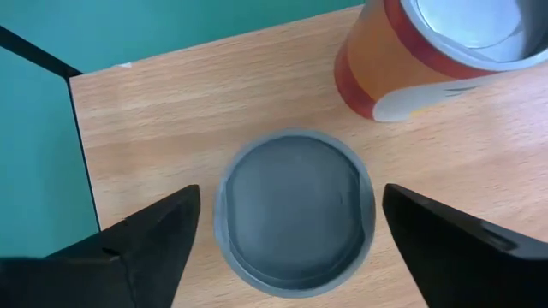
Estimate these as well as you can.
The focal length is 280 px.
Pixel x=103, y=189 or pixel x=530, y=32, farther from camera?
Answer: pixel x=103, y=189
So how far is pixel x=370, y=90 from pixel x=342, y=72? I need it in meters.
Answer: about 0.025 meters
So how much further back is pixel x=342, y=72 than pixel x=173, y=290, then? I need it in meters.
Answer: about 0.074 meters
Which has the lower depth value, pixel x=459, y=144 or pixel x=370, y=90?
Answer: pixel x=370, y=90
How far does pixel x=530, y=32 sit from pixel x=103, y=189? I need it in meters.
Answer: about 0.210 meters
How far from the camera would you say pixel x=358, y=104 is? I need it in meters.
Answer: about 0.159 meters
